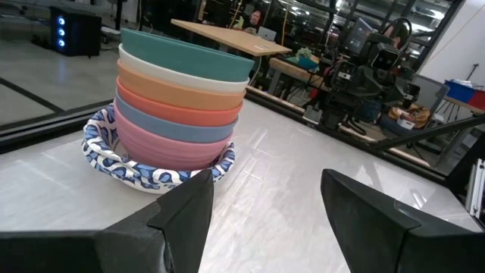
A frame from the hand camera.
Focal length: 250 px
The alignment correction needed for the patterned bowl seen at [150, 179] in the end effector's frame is 9.7 centimeters left and 5.8 centimeters down.
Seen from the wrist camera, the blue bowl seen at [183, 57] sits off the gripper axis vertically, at 4.9 centimeters up.
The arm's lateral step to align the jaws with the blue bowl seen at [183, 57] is 6.4 centimeters left.
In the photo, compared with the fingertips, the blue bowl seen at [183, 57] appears higher.
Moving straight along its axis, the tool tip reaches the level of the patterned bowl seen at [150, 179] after 10.3 centimeters.
